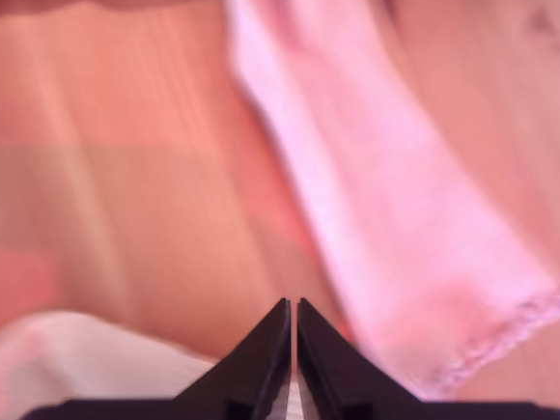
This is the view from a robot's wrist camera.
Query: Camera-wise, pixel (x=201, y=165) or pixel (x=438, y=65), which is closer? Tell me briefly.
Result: Pixel (x=201, y=165) is closer.
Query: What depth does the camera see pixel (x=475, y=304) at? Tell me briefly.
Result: It's 17.6 centimeters away.
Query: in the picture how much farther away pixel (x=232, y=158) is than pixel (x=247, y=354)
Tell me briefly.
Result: 7.1 centimeters behind.
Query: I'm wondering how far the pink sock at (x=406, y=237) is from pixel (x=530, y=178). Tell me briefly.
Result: It's about 7.1 centimeters.
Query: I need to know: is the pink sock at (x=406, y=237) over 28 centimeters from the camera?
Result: no
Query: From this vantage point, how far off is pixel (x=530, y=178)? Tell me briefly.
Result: The camera is 19.7 centimeters from pixel (x=530, y=178).
